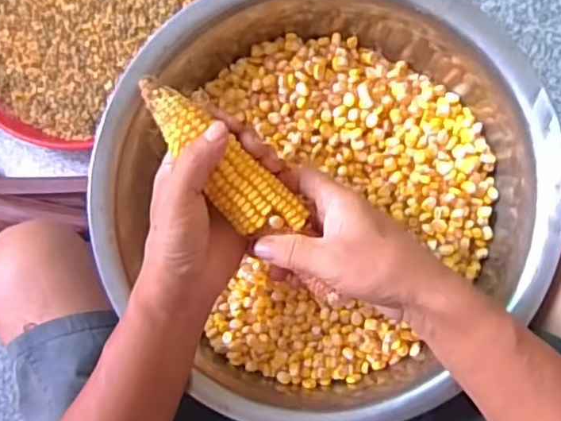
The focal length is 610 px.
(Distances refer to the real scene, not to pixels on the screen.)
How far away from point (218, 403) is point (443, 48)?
0.340m

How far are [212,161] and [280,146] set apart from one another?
4.88 inches

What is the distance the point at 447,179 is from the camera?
49.7cm

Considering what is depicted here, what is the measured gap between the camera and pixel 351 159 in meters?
0.530

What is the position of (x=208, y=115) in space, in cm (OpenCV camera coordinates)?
(-5.1, -6.4, 43.6)

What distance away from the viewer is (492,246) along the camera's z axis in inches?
19.74

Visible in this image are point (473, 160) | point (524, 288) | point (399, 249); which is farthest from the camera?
point (473, 160)

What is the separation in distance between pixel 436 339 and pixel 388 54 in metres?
0.254

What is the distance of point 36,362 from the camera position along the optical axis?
48.8 cm

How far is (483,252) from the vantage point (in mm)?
501

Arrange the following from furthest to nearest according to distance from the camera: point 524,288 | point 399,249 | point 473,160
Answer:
point 473,160, point 524,288, point 399,249

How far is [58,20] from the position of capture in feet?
3.329

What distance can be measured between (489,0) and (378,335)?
664mm

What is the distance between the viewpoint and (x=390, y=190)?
52.1 centimetres

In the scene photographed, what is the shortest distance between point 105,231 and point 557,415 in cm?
34.3

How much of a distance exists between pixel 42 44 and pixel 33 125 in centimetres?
13.3

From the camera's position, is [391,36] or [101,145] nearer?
[101,145]

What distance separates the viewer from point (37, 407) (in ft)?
1.585

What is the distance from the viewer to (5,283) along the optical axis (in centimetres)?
50.6

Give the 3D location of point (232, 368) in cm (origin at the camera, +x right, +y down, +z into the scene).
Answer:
(-3.9, 13.1, 48.9)

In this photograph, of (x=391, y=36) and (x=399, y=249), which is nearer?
(x=399, y=249)

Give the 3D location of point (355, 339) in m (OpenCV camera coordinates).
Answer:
(0.062, 0.108, 0.494)
